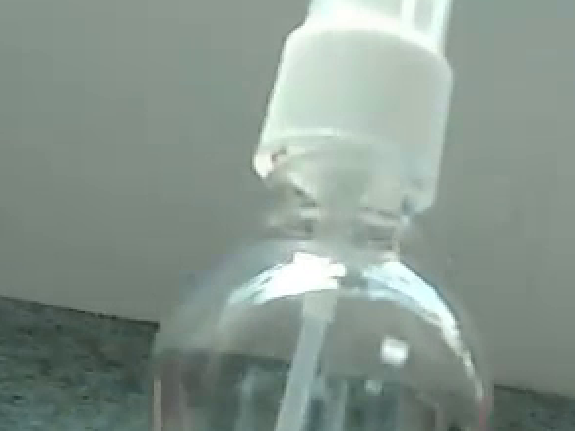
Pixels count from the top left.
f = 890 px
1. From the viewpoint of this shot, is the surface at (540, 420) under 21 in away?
Yes.
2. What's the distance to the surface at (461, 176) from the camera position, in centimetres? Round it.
Somewhere near 38 cm.
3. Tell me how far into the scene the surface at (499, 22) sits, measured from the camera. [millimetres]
Depth: 370 mm.
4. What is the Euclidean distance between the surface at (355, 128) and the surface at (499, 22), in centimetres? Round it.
The distance is about 28 cm.
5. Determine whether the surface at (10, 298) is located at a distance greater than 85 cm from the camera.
No.
